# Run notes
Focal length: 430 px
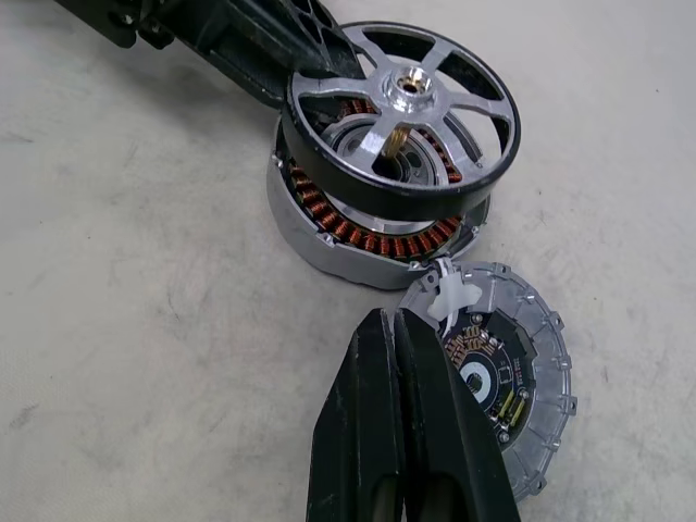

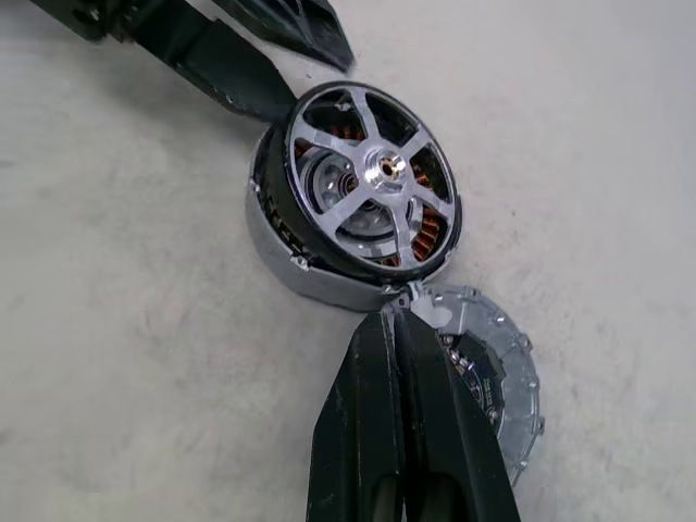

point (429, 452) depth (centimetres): 6.1
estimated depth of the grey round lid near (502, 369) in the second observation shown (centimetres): 15.7
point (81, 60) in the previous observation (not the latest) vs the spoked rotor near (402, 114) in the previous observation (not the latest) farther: point (81, 60) in the previous observation (not the latest)
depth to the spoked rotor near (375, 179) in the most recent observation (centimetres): 15.6
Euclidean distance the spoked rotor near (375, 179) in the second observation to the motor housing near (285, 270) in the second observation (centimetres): 4.6
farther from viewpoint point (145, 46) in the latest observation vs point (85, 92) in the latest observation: point (85, 92) in the latest observation
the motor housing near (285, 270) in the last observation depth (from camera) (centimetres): 15.6
